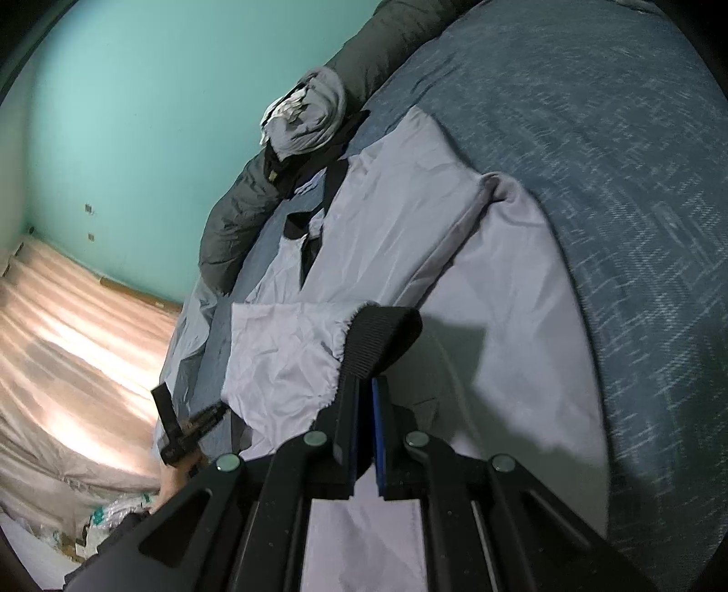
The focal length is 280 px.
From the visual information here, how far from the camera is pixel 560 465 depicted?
0.257ft

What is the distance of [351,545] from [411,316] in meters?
0.149

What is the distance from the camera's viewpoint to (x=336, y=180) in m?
0.405

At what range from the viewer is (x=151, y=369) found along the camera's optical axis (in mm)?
1469

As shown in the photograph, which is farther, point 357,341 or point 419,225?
point 419,225

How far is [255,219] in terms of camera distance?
91.6 cm

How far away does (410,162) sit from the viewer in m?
0.250

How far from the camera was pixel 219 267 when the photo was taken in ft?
3.324

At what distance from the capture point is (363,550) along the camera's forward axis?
0.125 m

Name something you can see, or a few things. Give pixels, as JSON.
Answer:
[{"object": "teal wall", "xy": [137, 114]}]

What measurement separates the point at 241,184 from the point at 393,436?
3.576ft

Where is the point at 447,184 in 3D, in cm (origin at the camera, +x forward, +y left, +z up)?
(19.3, -6.4, 9.9)

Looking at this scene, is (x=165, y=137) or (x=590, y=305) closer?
(x=590, y=305)

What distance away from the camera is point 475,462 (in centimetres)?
6.9

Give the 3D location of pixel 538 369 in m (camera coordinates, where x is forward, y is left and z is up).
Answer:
(0.105, -0.077, -0.025)

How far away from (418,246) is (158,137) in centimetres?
142.6

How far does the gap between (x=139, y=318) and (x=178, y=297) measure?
1.205 feet

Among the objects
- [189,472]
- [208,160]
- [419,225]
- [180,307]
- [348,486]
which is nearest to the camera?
[348,486]
